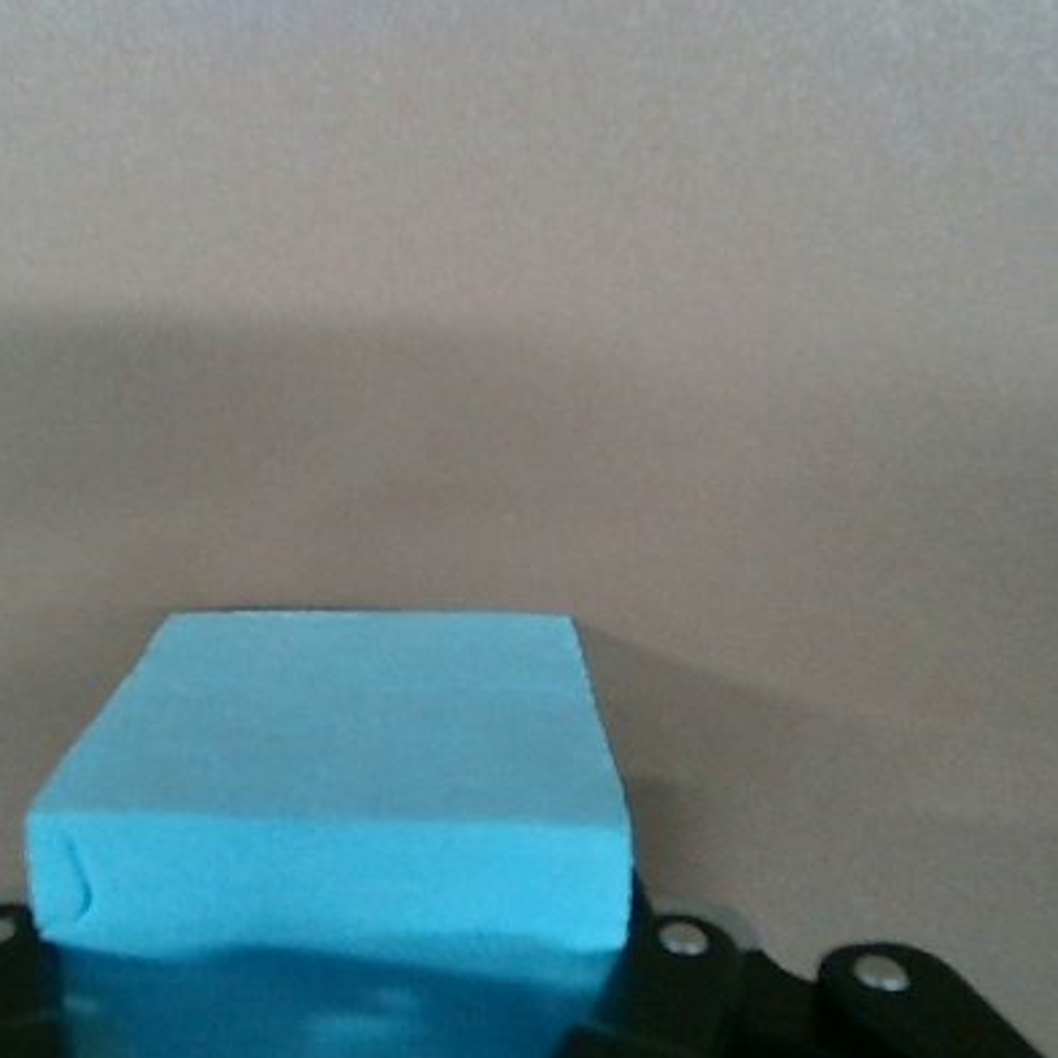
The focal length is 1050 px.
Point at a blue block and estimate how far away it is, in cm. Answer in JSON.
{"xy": [335, 827], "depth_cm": 10.4}
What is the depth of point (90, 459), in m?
0.158
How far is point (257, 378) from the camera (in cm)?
15.0
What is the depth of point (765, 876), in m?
0.162
